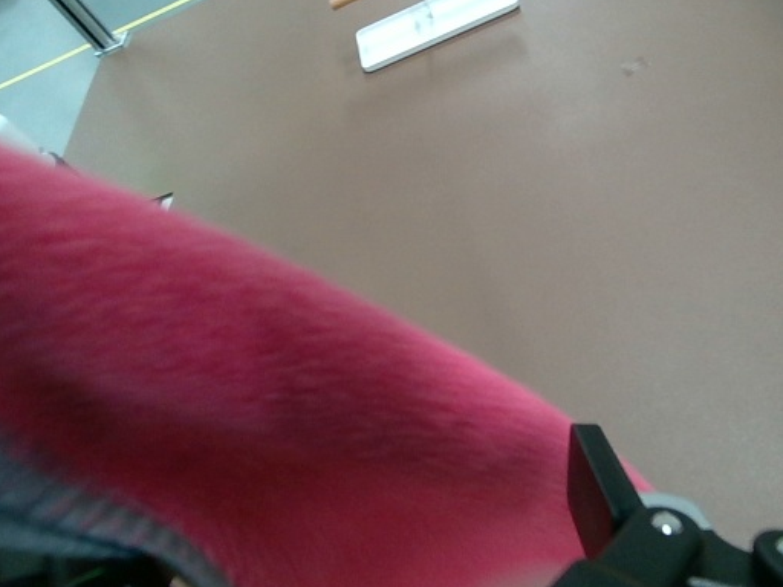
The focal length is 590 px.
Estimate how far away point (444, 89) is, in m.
0.784
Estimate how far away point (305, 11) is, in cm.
105.3
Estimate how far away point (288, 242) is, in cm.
70.9
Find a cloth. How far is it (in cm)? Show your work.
Pixel: (158, 369)
Endpoints: (174, 564), (294, 266)
Size in pixels = √((294 − 174)² + (564 − 266)²) = 321 px
Physical size ≈ 7.0 cm
Depth = focal length × physical size ÷ size in pixels = 590 × 7.0 ÷ 321 = 12.9 cm
